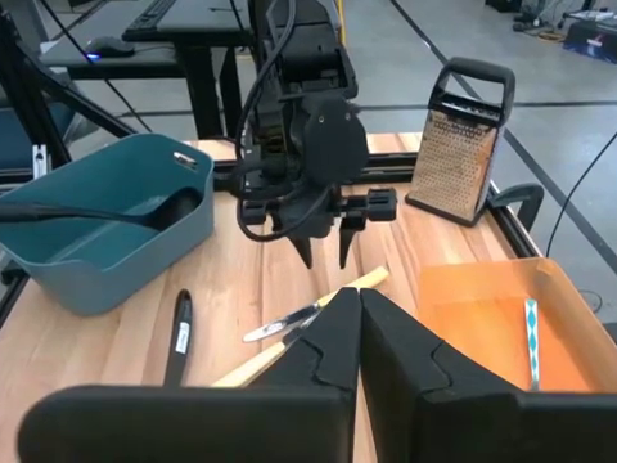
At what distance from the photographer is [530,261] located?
53.2 centimetres

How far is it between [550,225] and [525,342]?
174.0cm

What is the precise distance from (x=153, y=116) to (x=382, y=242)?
106.39 inches

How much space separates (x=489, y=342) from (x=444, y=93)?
36.0 cm

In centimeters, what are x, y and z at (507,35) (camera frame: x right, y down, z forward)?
(200.7, -197.8, 411.3)

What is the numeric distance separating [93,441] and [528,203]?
77.1cm

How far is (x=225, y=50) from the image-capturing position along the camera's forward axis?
1253 millimetres

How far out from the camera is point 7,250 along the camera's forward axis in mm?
488

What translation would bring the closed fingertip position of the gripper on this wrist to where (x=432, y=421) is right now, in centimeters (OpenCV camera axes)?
(0.2, 0.5, -5.5)

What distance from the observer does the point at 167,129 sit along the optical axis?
279.5cm

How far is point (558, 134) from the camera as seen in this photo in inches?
104.29

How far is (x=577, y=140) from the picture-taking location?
8.460 feet

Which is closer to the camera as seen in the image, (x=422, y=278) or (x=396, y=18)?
(x=422, y=278)

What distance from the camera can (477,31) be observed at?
4.190m

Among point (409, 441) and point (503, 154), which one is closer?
point (409, 441)

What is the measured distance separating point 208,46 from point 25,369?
85.3 centimetres

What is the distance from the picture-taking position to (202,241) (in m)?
0.657

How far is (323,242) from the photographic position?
25.84 inches

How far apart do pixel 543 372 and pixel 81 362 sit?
0.552 m

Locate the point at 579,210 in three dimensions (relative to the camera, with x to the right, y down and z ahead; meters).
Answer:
(1.391, -0.109, 2.075)

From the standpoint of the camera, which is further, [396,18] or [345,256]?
[396,18]

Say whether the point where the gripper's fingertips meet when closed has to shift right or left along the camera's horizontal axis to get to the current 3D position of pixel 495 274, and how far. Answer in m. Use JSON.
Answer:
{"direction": "right", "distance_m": 0.233}

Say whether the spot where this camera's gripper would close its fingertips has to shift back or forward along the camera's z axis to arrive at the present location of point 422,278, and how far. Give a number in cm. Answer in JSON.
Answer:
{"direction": "forward", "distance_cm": 42.2}

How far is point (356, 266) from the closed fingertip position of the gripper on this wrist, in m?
0.514

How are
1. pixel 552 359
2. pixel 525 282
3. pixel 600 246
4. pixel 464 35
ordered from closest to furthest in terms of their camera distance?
pixel 552 359 < pixel 525 282 < pixel 600 246 < pixel 464 35

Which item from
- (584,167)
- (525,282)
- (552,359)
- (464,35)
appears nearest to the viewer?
(552,359)

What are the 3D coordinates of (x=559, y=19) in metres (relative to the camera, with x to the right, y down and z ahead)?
(2.653, -2.230, 4.270)
